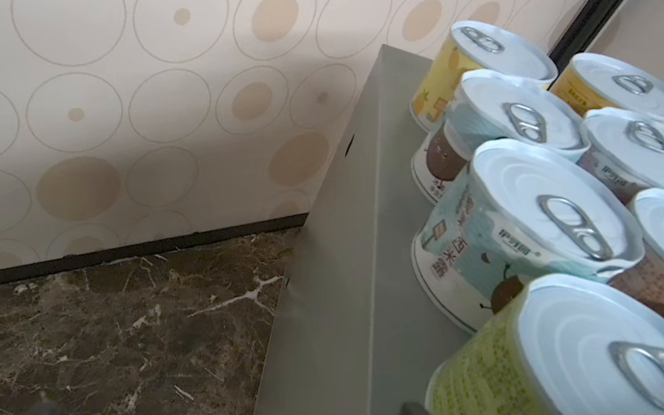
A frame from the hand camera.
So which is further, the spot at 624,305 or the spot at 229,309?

the spot at 229,309

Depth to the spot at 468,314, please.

23.7 centimeters

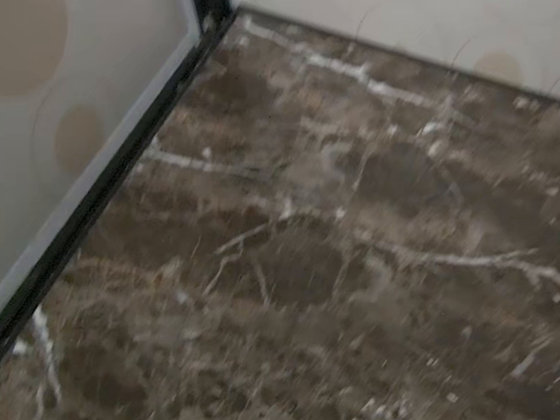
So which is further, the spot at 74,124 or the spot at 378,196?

the spot at 74,124

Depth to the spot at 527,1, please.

44.9 centimeters

